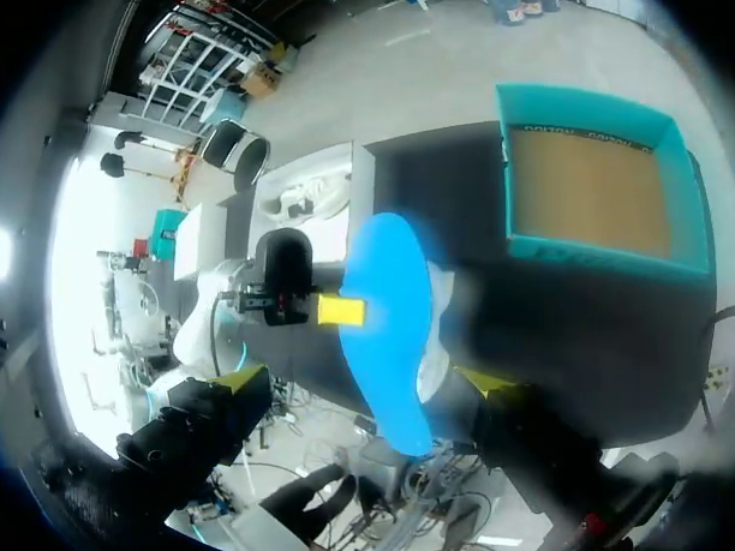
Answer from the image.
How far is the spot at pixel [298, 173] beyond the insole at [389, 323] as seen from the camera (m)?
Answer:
0.438 metres
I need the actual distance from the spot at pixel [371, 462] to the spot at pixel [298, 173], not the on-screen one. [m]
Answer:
1.298 metres
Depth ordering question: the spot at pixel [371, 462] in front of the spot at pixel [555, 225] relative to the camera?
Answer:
no
